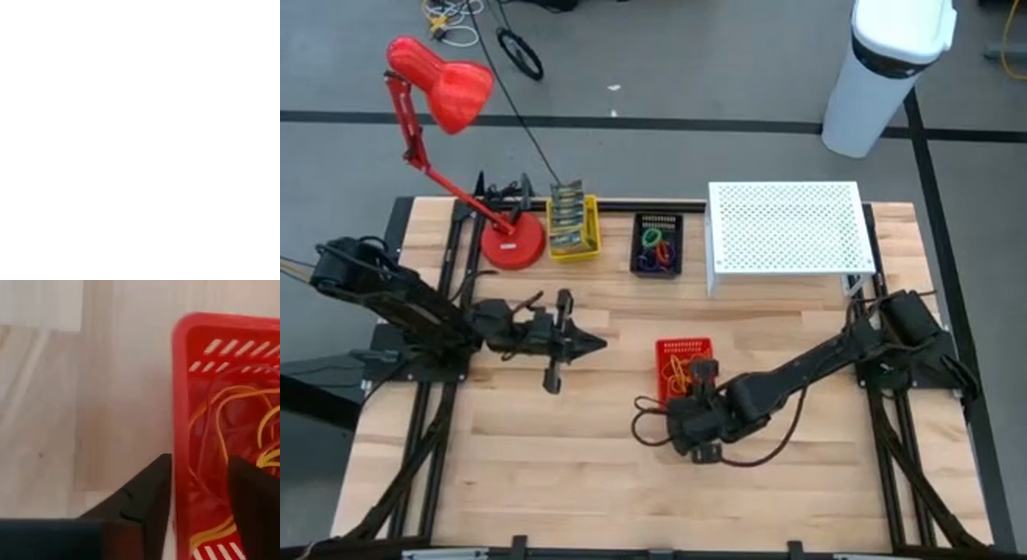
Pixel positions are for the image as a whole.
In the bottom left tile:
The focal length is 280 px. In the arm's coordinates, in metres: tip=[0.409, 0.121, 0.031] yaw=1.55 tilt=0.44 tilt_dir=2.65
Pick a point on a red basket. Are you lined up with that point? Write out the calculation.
Red basket: at (190, 334)
Where the gripper would land: (186, 455)
Gap right in the picture ≈ -0.012 m
Gap up in the picture ≈ 0.045 m
Picture right, in the arm's axes = (cos(yaw), sin(yaw)) = (cos(1.55), sin(1.55)) = (0.021, 1.000)
Picture up, in the arm's axes = (-sin(yaw), cos(yaw)) = (-1.000, 0.021)
Move = gap right × picture right + gap up × picture up = -0.012 × (0.021, 1.000) + 0.045 × (-1.000, 0.021) = (-0.045, -0.011) m
Target = tip + move = (0.409, 0.121) + (-0.045, -0.011) = (0.364, 0.110) m
Length of the move = √((-0.045)² + (-0.011)²) = 0.046 m
Lined up (within 0.02 m)? 0.046 ≥ 0.02, so no
